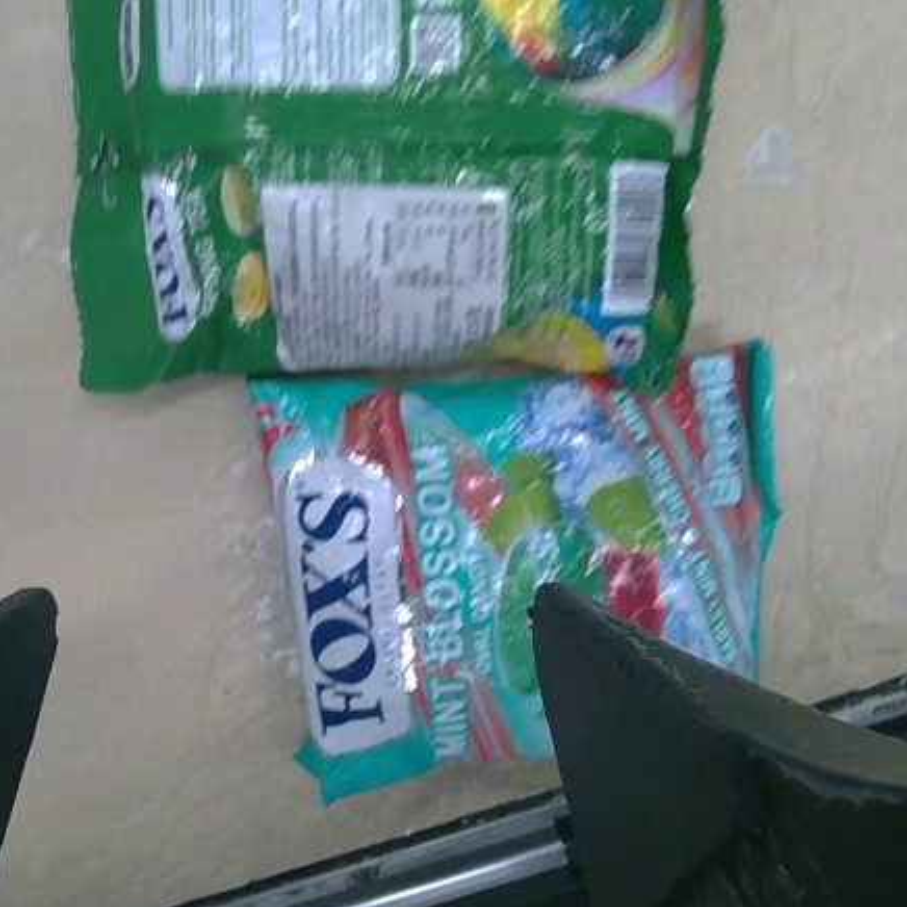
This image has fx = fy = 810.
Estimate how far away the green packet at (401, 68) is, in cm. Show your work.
Physical size ≈ 16.2 cm
Edges: (73, 68), (712, 68)
Apparent size = 712 - 73 = 639 px
Depth = focal length · physical size / apparent size = 810 · 16.2 / 639 = 20.5 cm
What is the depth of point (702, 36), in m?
0.196
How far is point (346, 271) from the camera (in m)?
0.201
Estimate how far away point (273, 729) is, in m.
0.275
